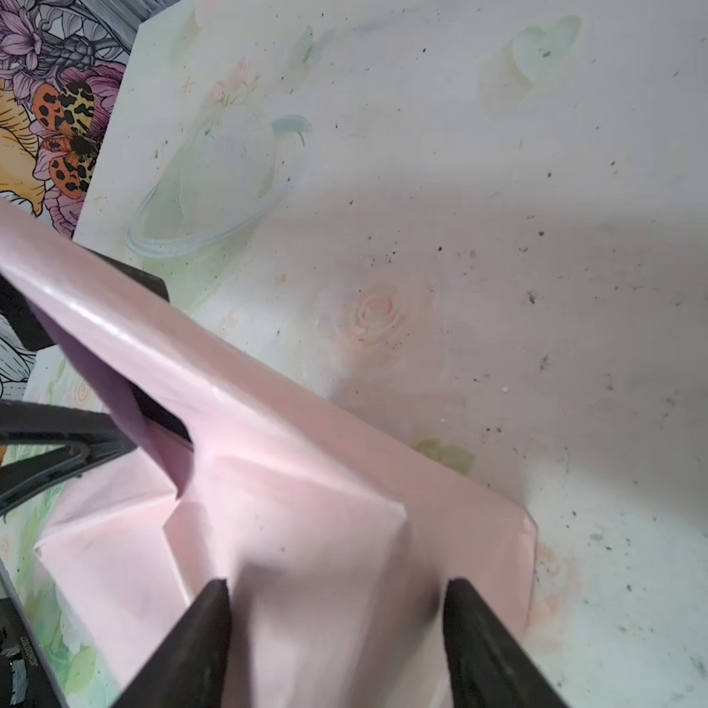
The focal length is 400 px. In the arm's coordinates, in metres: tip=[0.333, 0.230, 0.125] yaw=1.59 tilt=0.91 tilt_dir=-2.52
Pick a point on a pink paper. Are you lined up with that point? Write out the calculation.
Pink paper: at (334, 527)
Spot straight below the gripper: (333, 602)
Error right in the image ≈ 0.010 m
Error up in the image ≈ 0.018 m
Image right, in the arm's axes = (cos(yaw), sin(yaw)) = (cos(1.59), sin(1.59)) = (-0.019, 1.000)
Image up, in the arm's axes = (-sin(yaw), cos(yaw)) = (-1.000, -0.019)
Move = error right × image right + error up × image up = 0.010 × (-0.019, 1.000) + 0.018 × (-1.000, -0.019) = (-0.018, 0.010) m
Target = tip + move = (0.333, 0.230) + (-0.018, 0.010) = (0.315, 0.240) m
Distance to move = √((-0.018)² + 0.010²) = 0.021 m
Lined up (within 0.02 m)? 0.021 ≥ 0.02, so no
